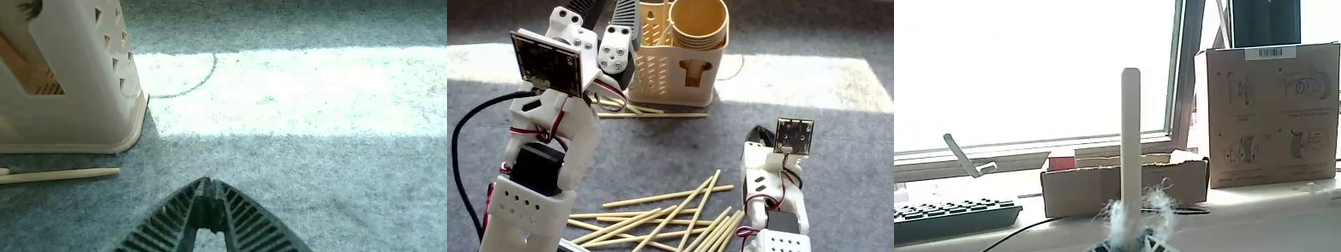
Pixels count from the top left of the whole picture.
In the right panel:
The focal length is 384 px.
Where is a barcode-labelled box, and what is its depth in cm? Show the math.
Location: (1266, 120)
Edges: (1272, 46), (1277, 183)
Size in the image = √((1277 - 1272)² + (183 - 46)²) = 137 px
Physical size ≈ 18.5 cm
Distance from the camera = focal length · physical size / size in the image = 384 · 18.5 / 137 = 51.9 cm
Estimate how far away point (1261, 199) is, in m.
0.475
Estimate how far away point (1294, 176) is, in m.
0.549
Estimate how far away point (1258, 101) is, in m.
0.523
